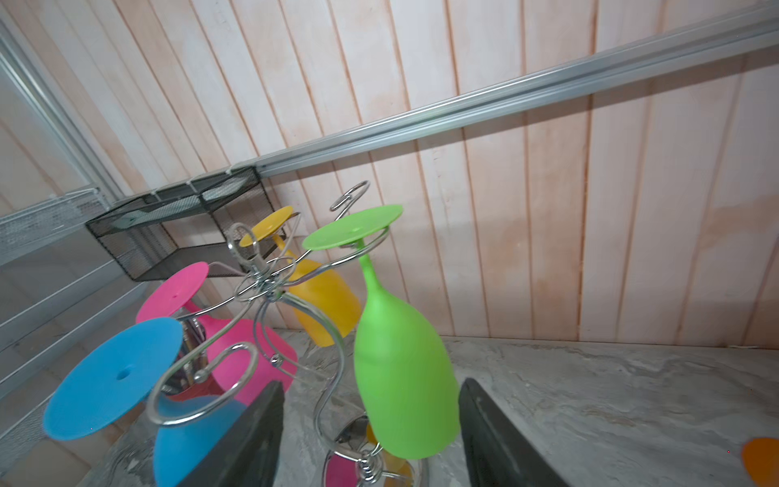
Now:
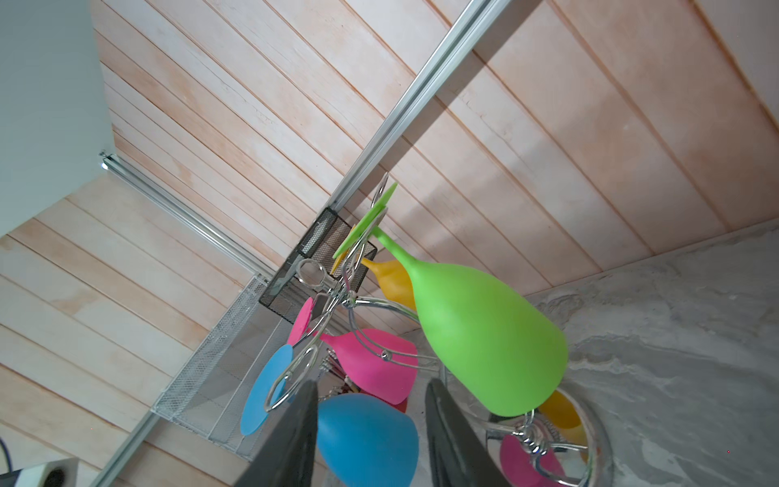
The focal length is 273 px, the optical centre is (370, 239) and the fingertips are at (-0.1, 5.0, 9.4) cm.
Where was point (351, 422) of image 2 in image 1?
[217, 433]
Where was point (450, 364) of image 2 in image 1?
[367, 397]
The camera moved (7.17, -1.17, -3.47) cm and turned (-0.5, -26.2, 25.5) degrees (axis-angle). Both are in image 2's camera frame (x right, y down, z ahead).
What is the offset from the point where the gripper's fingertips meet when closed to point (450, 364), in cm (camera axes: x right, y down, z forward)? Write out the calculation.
Same point in image 1: (367, 397)
Lens distortion: small
Without the rotation = (367, 397) rotated by (0.5, 26.2, -25.5) degrees = (581, 374)
Disparity in x = 581 - 450 = 131 px
Pixels from centre = 581 - 370 = 211 px
Depth = (focal length * move right - pixels from centre * move ahead) / disparity = (273 * 7.17 - 211 * (-3.47)) / 131 = (1957.41 - (-732.17)) / 131 = 2689.58 / 131 = 20.5 cm
Right of the camera ≈ 6.0 cm
Down from the camera ≈ 8.9 cm
Offset = (right, down, depth) - fingertips = (6.0, 8.9, 20.5) - (-0.1, 5.0, 9.4) = (6.1, 3.9, 11.1) cm
Between the fingers? no
